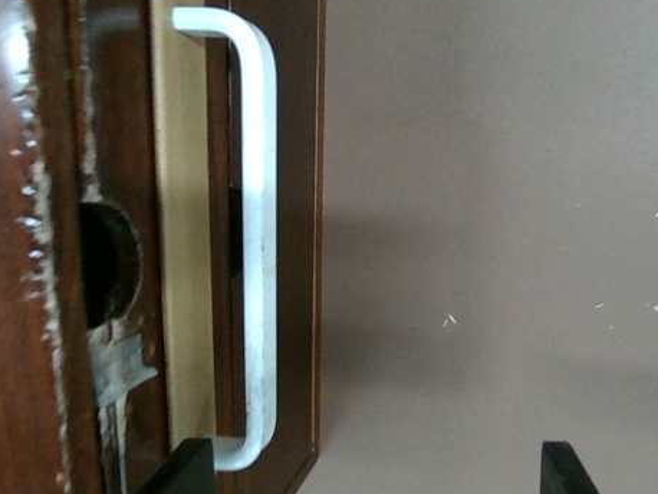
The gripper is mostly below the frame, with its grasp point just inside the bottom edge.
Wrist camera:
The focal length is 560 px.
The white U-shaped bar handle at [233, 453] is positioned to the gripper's left.
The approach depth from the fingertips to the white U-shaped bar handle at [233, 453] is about 46 mm.
